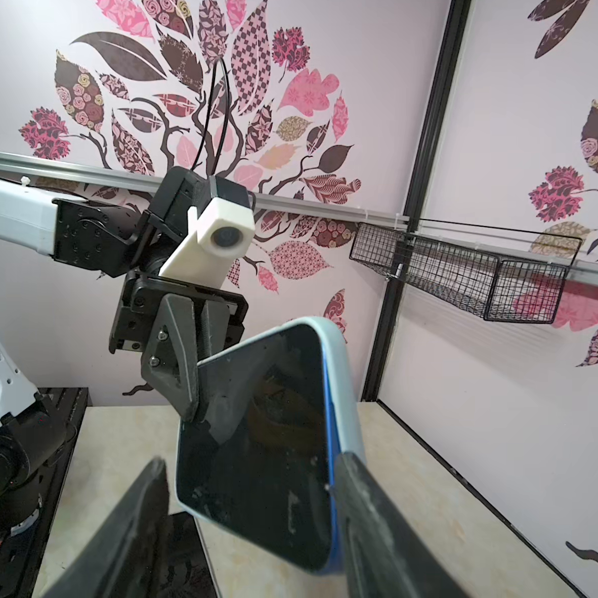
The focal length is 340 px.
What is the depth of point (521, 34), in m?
0.643
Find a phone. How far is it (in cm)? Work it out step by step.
Pixel: (266, 436)
Endpoints: (251, 542), (298, 319)
Size in pixels = √((298 - 251)² + (542 - 319)²) = 228 px
True size ≈ 8.1 cm
Distance from the camera = focal length × true size / size in pixels = 340 × 8.1 / 228 = 12.1 cm
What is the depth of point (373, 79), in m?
0.776
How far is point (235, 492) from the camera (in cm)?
14.6
